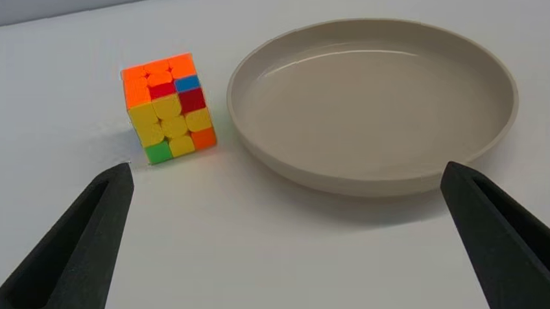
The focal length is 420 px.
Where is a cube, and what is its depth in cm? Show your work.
Pixel: (169, 115)
Opposite edges: (153, 61), (181, 155)
Apparent size = √((181 − 153)² + (155 − 61)²) = 98 px
Physical size ≈ 7.5 cm
Depth = focal length × physical size / apparent size = 420 × 7.5 / 98 = 32.1 cm
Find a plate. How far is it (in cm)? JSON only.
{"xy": [368, 99], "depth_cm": 34.5}
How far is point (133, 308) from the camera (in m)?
0.243
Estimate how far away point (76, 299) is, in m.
0.079
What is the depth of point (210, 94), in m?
0.388
